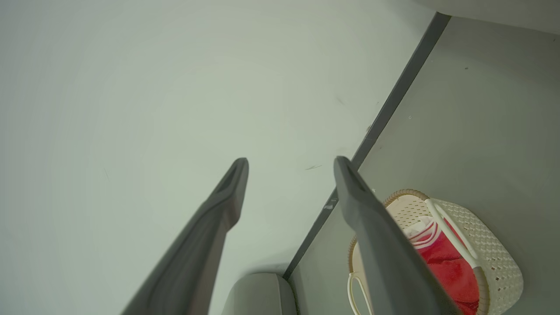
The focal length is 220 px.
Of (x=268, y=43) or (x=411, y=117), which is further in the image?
(x=411, y=117)

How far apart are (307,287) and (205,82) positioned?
981 millimetres

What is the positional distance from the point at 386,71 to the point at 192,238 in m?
0.63

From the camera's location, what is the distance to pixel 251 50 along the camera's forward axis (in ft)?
1.56

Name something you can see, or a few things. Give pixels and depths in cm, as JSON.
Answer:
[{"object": "basket", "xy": [494, 258], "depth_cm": 28.7}]

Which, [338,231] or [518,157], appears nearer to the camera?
[518,157]

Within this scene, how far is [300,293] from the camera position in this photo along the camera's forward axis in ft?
3.48

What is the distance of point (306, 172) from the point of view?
0.75 meters

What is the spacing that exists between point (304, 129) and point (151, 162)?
45.9 centimetres

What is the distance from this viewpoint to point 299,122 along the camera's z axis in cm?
61.9

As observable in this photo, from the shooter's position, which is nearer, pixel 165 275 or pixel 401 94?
pixel 165 275

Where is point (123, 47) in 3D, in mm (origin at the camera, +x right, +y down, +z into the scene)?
(-321, -221, 430)

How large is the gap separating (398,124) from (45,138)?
3.123 feet

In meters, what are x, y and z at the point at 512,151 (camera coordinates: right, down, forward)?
(0.406, -0.005, 0.358)

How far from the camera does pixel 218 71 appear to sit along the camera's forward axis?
496mm

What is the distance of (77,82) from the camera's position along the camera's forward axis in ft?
1.49

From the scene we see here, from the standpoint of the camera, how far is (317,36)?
47.8 centimetres

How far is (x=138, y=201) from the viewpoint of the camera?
71.4 cm
